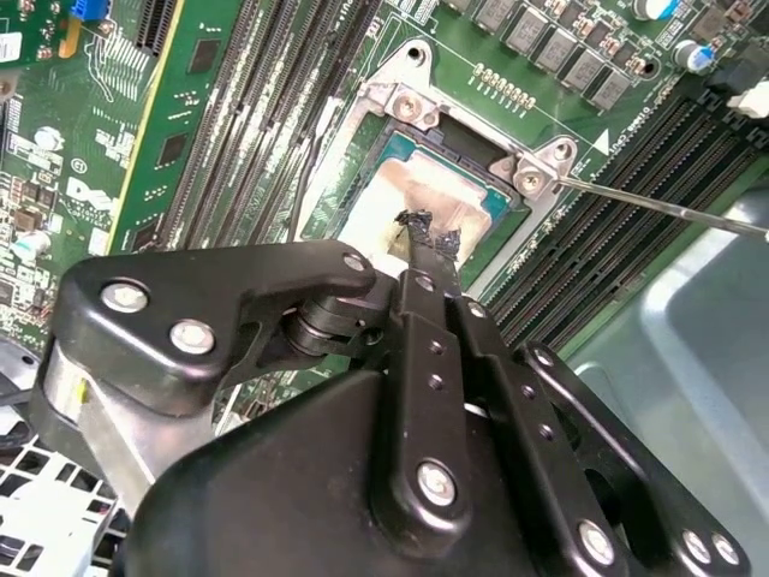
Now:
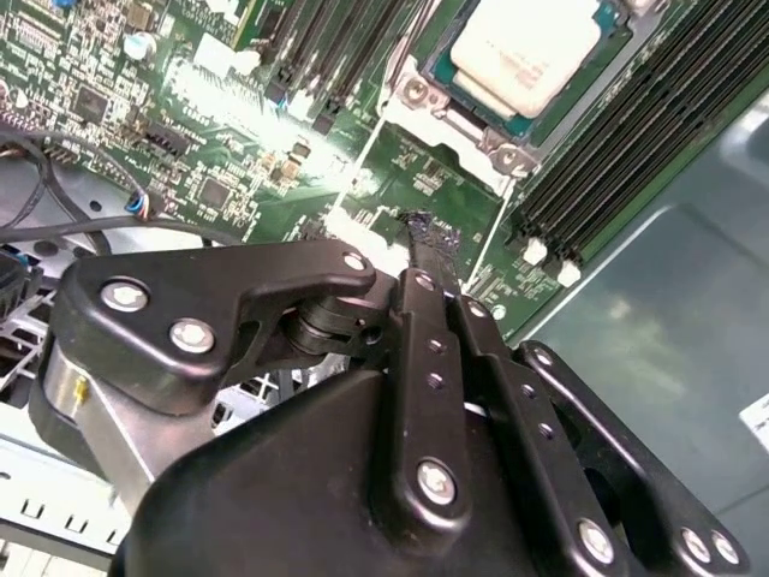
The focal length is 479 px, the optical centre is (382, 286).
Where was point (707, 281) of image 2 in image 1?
hidden
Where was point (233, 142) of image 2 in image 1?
hidden
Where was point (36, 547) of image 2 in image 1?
out of view
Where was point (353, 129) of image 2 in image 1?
hidden
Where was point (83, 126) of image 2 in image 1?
out of view
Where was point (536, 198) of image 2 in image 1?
hidden
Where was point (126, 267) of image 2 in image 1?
on the gripper
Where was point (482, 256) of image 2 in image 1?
hidden
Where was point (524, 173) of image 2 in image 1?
hidden
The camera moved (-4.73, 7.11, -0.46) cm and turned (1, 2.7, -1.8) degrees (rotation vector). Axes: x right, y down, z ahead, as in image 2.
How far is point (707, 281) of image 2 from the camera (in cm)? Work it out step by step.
In image 1: hidden, so can't triangulate
Depth by eye ~ 16.8 cm
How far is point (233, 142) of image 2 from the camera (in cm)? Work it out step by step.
In image 1: hidden, so can't triangulate
Depth by eye ~ 20.1 cm
